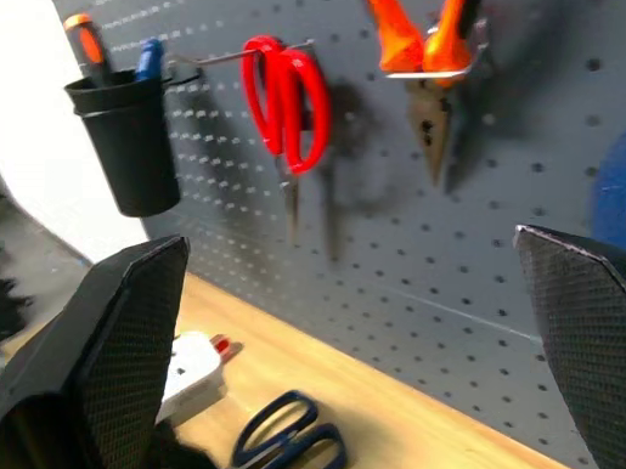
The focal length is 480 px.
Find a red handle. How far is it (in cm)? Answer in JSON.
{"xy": [269, 46], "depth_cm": 30.1}
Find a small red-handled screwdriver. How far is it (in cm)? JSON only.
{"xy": [82, 32], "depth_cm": 39.0}
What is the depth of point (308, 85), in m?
0.30
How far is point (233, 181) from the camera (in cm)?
45.6
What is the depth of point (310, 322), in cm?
47.3
